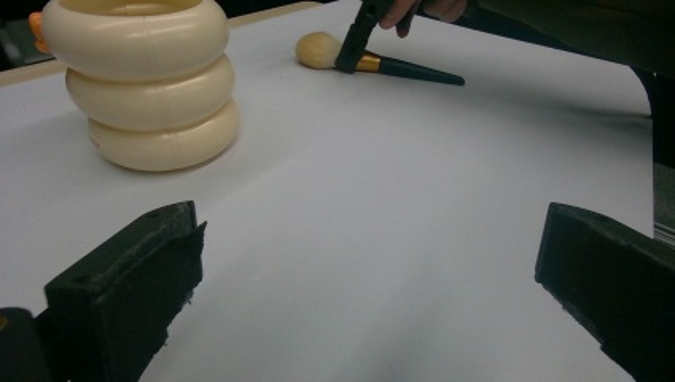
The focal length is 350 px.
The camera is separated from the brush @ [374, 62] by 38.8 centimetres.
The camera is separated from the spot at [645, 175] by 28.8 centimetres.
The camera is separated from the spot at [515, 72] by 43.6 centimetres.
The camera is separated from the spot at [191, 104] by 21.4 centimetres.
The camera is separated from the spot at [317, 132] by 29.7 centimetres.
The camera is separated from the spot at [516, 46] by 51.4 centimetres.
